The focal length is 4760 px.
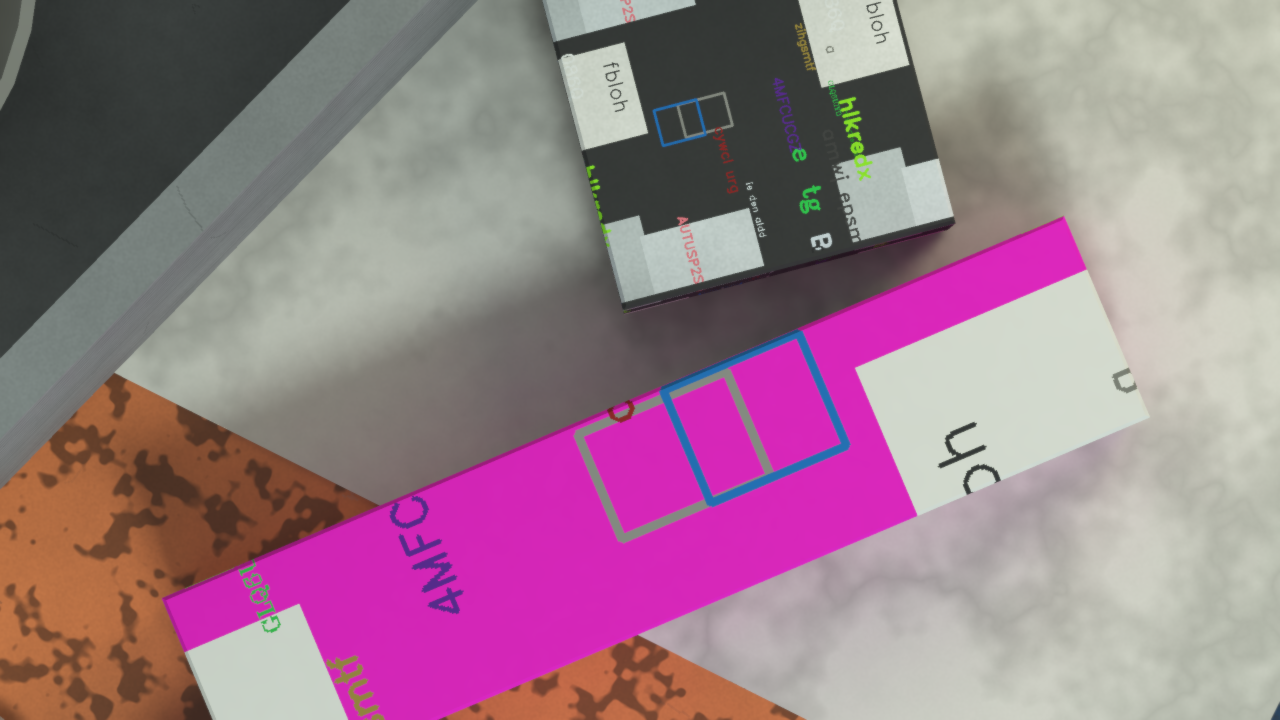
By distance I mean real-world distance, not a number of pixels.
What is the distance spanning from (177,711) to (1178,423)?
22.7 centimetres

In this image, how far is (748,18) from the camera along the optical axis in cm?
101.2

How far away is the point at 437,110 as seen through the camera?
3.413ft

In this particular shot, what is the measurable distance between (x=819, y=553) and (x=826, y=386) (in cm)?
3.5

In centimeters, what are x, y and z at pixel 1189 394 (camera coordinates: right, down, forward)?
(12.0, 0.8, 103.9)

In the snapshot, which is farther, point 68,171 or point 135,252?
point 68,171

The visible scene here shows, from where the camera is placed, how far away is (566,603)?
1001 mm

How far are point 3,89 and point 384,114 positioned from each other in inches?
3.64

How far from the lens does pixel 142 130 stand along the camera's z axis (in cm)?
103.7

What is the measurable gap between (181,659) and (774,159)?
17.0cm

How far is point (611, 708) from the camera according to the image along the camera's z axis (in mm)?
1037

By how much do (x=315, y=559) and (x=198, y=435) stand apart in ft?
0.17

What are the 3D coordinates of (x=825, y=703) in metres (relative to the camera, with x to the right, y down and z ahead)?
(0.040, 0.075, 1.037)

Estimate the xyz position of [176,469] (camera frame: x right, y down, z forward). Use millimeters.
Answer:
(-101, 24, 1039)

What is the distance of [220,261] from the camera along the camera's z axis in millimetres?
1036

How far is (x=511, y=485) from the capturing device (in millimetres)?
1002

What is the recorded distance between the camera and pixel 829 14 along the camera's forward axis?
3.321ft

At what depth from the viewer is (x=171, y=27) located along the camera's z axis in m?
1.04

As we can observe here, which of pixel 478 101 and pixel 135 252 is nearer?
pixel 135 252

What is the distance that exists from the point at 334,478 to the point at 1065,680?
16.5 cm
